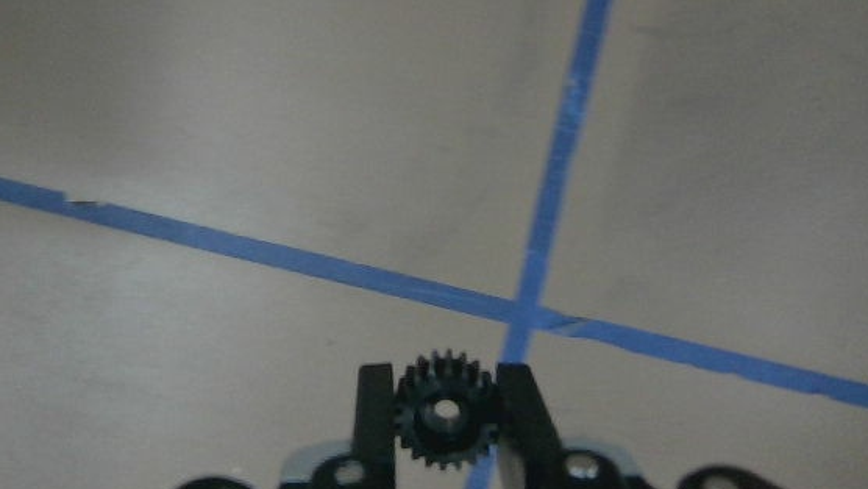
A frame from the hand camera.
Question: teleop here, will the small black bearing gear at [447, 405] fit between the pads at 50 millimetres open? Answer in JSON.
Answer: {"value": true}

